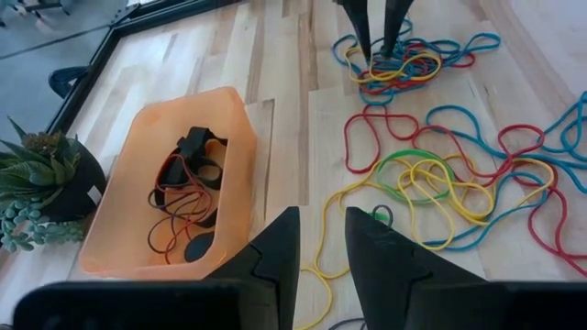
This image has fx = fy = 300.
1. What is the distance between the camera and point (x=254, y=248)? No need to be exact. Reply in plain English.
7 cm, roughly.
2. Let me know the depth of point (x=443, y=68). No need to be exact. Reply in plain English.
I'd say 33 cm.
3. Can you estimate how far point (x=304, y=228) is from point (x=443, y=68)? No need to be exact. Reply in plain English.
Straight line: 23 cm.
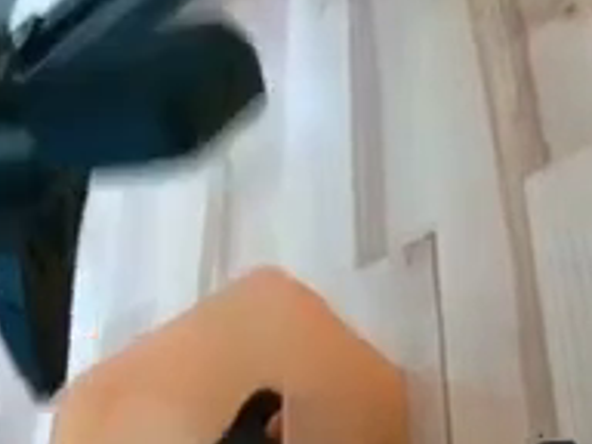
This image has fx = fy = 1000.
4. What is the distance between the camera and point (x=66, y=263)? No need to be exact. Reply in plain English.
32 cm, roughly.
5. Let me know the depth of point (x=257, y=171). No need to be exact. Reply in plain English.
I'd say 52 cm.
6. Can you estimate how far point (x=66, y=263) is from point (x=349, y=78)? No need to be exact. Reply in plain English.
Straight line: 22 cm.
